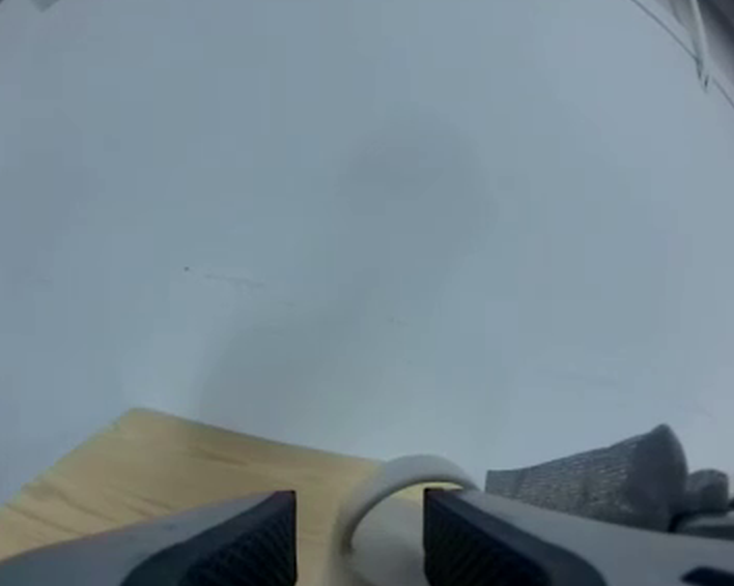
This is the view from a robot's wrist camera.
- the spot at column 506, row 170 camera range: 520 mm.
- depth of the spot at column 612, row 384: 557 mm.
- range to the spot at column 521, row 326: 522 mm.
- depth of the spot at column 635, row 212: 568 mm.
